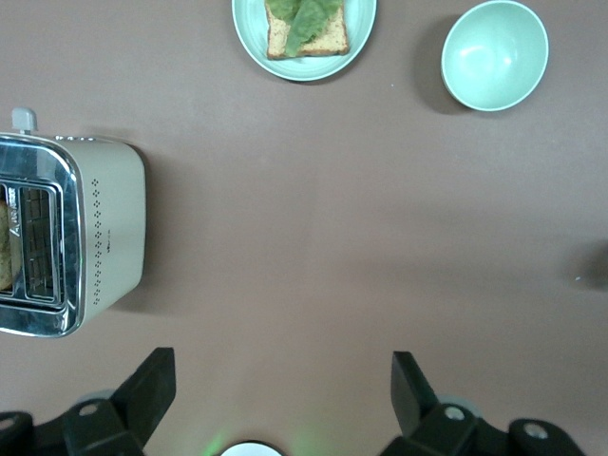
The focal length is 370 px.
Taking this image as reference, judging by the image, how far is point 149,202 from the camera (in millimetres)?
600

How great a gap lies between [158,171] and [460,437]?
23.08 inches

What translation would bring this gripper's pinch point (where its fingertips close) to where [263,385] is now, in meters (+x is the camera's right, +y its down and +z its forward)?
(-0.068, 0.214, 0.498)

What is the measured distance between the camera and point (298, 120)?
55.9cm

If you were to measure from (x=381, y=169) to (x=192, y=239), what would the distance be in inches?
12.86

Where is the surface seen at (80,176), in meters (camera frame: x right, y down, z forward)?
(-0.263, -0.065, 0.423)

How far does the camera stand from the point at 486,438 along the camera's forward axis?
0.100 meters

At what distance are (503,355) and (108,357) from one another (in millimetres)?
699

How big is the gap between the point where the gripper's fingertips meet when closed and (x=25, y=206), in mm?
429

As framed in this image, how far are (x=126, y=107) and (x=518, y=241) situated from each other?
2.132 feet

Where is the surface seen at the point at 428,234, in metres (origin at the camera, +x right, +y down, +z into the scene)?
(0.194, 0.003, 0.586)

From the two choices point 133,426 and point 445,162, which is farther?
point 445,162

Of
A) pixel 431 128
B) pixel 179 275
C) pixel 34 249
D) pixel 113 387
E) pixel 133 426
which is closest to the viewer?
pixel 133 426

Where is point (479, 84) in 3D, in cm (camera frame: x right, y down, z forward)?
(24.5, -21.0, 51.9)

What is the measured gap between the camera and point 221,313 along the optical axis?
2.088 ft

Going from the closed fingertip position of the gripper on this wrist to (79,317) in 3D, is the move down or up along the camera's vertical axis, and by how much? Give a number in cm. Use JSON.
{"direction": "down", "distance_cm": 4.5}

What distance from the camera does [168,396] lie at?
0.145 metres

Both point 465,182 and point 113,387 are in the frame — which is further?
point 113,387

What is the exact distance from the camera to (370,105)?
54.9 cm

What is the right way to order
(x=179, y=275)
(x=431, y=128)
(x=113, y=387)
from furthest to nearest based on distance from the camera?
(x=113, y=387), (x=179, y=275), (x=431, y=128)

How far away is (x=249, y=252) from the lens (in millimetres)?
610

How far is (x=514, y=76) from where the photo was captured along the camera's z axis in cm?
50.2

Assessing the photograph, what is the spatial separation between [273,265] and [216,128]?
0.235 metres

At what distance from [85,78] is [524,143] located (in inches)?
26.67

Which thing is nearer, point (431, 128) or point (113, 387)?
point (431, 128)

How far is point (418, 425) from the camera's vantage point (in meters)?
0.108

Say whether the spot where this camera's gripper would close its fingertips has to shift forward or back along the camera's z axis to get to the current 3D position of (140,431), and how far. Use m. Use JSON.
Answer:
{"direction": "back", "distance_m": 0.043}
